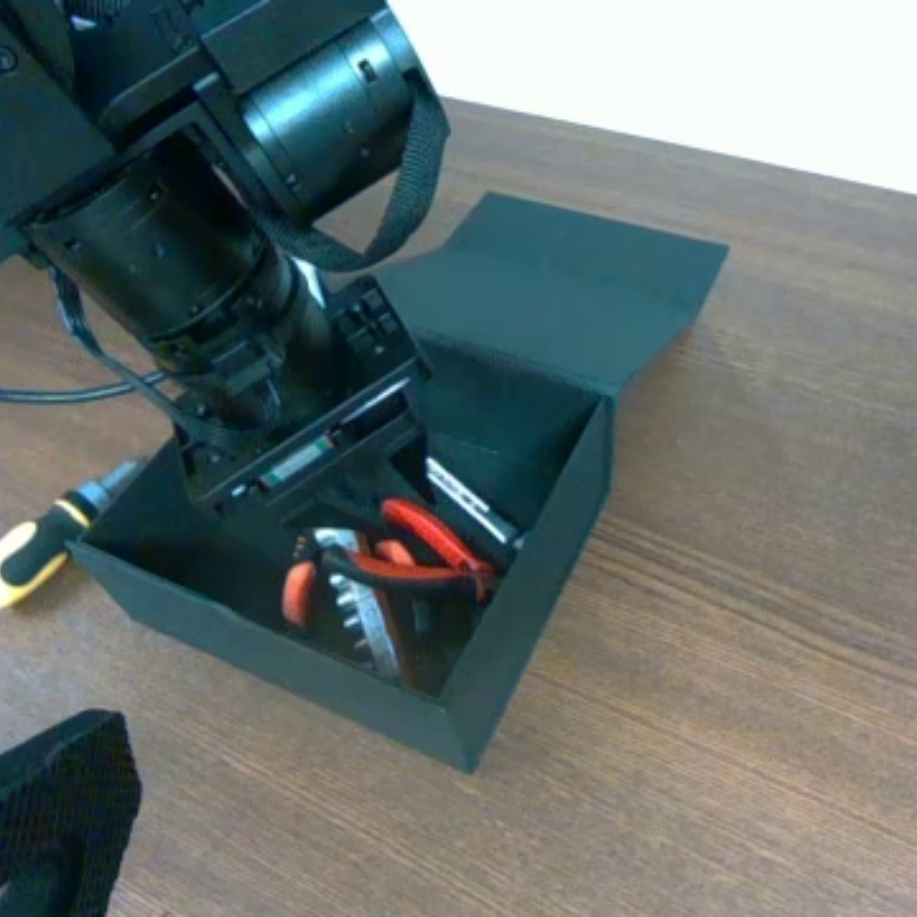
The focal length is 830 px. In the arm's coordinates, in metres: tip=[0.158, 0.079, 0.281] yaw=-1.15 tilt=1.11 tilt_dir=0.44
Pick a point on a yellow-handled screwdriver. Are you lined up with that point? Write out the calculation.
Yellow-handled screwdriver: at (24, 566)
Where the gripper would land if lowered vertically: below the picture
Error right in the picture ≈ -0.283 m
Error up in the picture ≈ 0.196 m
Picture right, in the arm's axes = (cos(yaw), sin(yaw)) = (cos(-1.15), sin(-1.15)) = (0.408, -0.913)
Picture up, in the arm's axes = (-sin(yaw), cos(yaw)) = (0.913, 0.408)
Move = error right × picture right + error up × picture up = -0.283 × (0.408, -0.913) + 0.196 × (0.913, 0.408) = (0.063, 0.338) m
New position = tip + move = (0.158, 0.079) + (0.063, 0.338) = (0.221, 0.417) m
Distance to move = √(0.063² + 0.338²) = 0.344 m
Lined up (within 0.02 m)? 0.344 ≥ 0.02, so no
